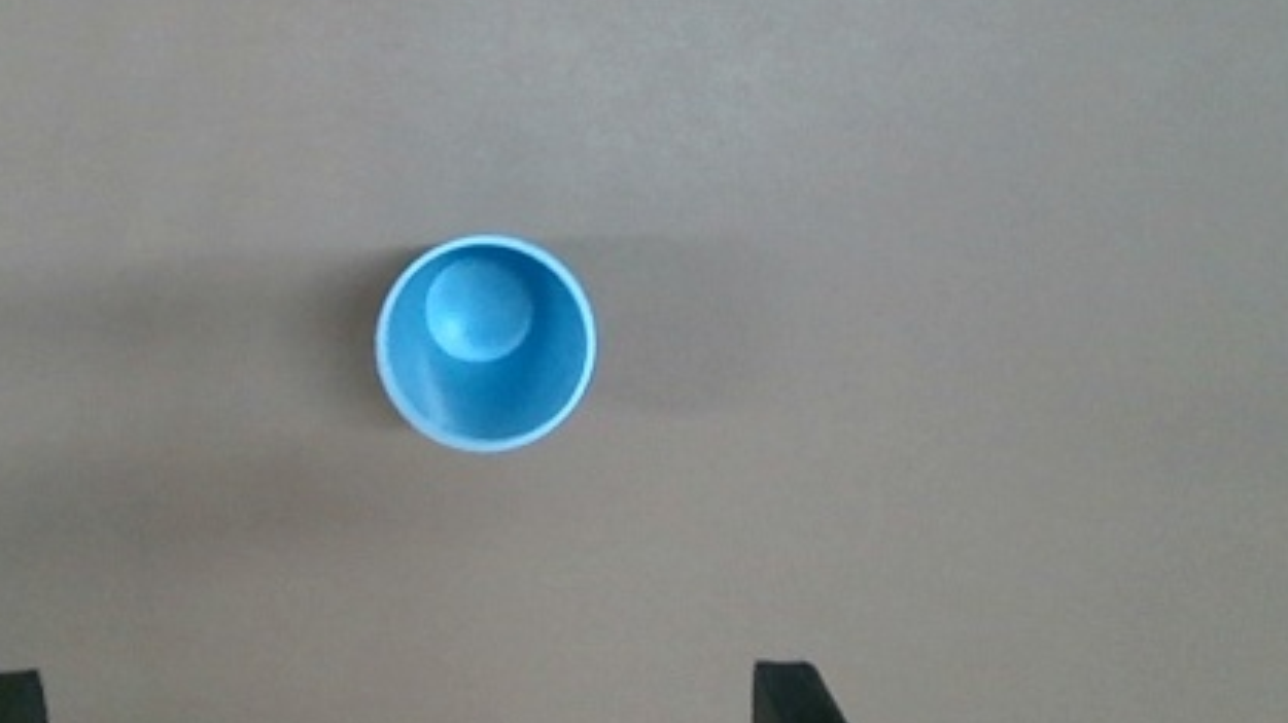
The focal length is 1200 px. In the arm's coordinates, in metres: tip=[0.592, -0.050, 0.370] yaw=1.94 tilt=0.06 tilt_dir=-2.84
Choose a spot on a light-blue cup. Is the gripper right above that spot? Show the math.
Light-blue cup: at (483, 325)
Spot straight below the gripper: (446, 335)
Gap right in the picture: about 0.017 m
Gap up in the picture: about 0.004 m
Picture right, in the arm's axes = (cos(yaw), sin(yaw)) = (cos(1.94), sin(1.94)) = (-0.361, 0.933)
Picture up, in the arm's axes = (-sin(yaw), cos(yaw)) = (-0.933, -0.361)
Move = gap right * picture right + gap up * picture up = 0.017 * (-0.361, 0.933) + 0.004 * (-0.933, -0.361) = (-0.010, 0.014) m
New position = tip + move = (0.592, -0.050) + (-0.010, 0.014) = (0.582, -0.036) m
Length of the move = sqrt((-0.010)^2 + 0.014^2) = 0.017 m
Lined up (within 0.02 m)? 0.017 < 0.02, so yes
